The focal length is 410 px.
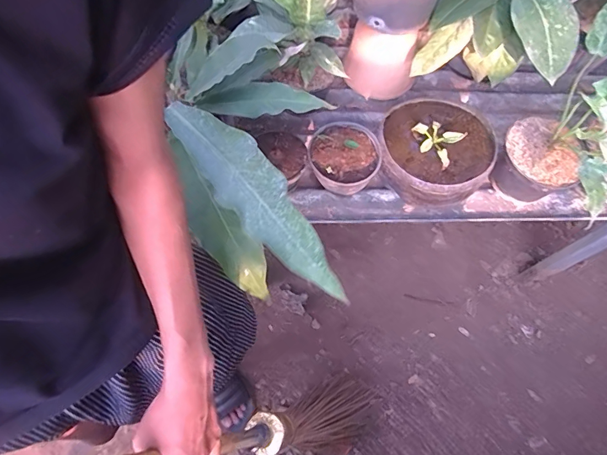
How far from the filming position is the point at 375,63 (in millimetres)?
954

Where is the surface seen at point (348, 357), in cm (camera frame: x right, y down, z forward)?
(14.1, 40.5, 125.8)

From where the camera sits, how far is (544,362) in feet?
4.058

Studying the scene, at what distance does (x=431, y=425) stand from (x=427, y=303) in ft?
1.212

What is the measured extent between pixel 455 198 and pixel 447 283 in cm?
64.8

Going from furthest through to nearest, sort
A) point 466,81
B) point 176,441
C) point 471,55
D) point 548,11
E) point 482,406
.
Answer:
point 482,406 → point 466,81 → point 471,55 → point 548,11 → point 176,441

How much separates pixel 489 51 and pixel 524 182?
0.296m

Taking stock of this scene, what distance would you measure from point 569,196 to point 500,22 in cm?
41.9

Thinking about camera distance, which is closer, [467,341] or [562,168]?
[562,168]

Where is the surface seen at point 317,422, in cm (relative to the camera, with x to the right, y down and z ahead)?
(2.8, 35.7, 74.6)

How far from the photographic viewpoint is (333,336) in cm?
128.3

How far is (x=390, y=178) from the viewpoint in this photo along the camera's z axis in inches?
31.94

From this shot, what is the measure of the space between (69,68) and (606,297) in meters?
1.620

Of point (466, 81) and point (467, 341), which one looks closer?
point (466, 81)

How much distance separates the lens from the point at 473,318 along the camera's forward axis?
131.2cm

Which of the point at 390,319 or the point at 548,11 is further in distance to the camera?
the point at 390,319

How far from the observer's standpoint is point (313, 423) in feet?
2.409

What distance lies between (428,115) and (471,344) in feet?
2.603

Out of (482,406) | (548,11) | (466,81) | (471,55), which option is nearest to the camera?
(548,11)

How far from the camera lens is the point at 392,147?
0.837 metres

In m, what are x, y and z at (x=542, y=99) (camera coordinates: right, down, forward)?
(0.627, -0.336, 1.023)

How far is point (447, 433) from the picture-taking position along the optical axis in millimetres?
1161

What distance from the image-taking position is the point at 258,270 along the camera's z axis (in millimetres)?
581
